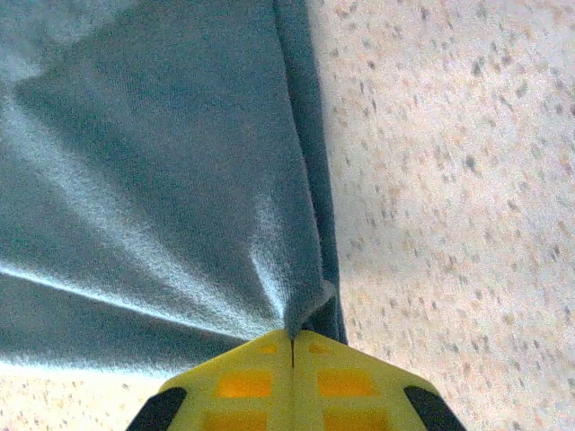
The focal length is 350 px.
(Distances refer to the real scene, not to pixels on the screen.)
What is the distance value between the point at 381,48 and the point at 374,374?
0.348 ft

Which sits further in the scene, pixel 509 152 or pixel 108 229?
pixel 108 229

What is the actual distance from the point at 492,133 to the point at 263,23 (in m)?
0.089

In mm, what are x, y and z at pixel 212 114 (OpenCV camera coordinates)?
(-28, -39, 130)

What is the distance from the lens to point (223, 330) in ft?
0.437

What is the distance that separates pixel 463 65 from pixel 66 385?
0.215 meters

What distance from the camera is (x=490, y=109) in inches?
4.64

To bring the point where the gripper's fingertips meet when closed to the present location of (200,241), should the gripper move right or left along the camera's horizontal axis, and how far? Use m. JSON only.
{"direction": "left", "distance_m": 0.035}

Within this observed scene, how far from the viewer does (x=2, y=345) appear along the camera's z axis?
0.152 meters

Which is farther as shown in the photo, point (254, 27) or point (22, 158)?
point (22, 158)

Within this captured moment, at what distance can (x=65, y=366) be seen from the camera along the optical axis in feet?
0.487

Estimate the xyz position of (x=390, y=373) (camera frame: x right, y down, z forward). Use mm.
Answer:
(20, 30, 67)

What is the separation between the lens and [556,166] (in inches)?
4.58

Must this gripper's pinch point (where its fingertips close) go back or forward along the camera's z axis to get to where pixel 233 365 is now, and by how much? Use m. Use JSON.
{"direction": "back", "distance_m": 0.020}

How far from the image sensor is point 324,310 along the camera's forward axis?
0.391ft

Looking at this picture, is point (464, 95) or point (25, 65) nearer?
point (464, 95)

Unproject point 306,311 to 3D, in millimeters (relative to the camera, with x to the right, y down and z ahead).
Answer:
(6, 29, 110)

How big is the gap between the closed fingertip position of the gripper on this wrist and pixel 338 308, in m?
0.041

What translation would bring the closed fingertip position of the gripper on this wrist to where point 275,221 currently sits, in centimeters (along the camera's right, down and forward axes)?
(-0.6, -3.4, 3.1)

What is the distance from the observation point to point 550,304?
0.400 feet

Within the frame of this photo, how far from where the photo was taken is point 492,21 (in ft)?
0.376

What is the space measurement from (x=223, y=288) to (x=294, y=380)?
69mm

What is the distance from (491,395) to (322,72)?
13.5 centimetres

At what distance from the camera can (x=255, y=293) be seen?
0.128m

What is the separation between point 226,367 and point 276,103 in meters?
0.090
